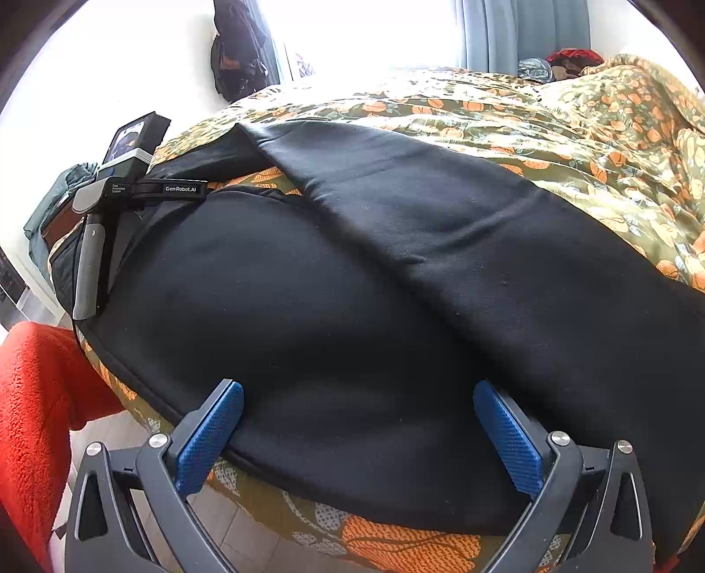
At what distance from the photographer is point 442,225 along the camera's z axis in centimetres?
12.8

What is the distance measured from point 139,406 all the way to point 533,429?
18.7 cm

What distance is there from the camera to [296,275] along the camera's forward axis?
0.123 m

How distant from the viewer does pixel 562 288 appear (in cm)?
8.8

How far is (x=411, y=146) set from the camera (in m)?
0.202

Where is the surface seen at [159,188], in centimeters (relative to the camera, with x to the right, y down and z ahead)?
(-18.7, -10.9, 19.0)

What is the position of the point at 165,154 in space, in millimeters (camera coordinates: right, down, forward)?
(-525, -410, 522)

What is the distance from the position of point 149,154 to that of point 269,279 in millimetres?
213

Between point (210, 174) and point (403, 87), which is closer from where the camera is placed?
point (210, 174)

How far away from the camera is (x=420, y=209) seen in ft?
0.461

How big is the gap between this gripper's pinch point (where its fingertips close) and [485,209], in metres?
0.113

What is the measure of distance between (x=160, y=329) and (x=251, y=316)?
0.184 feet

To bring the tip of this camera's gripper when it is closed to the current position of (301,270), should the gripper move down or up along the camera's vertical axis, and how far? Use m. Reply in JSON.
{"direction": "up", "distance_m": 0.052}

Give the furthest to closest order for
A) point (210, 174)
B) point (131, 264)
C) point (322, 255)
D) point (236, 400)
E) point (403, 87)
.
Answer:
1. point (403, 87)
2. point (210, 174)
3. point (131, 264)
4. point (322, 255)
5. point (236, 400)

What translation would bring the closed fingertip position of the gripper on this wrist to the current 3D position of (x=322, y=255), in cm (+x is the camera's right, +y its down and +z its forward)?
(-1.8, -6.0, 0.1)

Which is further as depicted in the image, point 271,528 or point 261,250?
point 261,250

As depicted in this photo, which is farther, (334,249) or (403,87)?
(403,87)

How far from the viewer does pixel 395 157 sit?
195 millimetres

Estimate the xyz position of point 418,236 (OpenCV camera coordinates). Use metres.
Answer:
(0.030, -0.032, 0.124)

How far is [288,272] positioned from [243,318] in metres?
0.031

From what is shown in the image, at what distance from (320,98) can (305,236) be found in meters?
0.627

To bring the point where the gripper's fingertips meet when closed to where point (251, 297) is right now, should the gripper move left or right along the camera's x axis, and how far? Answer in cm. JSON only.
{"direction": "left", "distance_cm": 4.9}

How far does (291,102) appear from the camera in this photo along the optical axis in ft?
1.897

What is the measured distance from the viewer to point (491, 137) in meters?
0.273

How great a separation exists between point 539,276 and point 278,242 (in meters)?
0.130

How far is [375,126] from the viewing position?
1.055ft

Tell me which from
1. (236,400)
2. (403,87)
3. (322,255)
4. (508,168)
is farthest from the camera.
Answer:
(403,87)
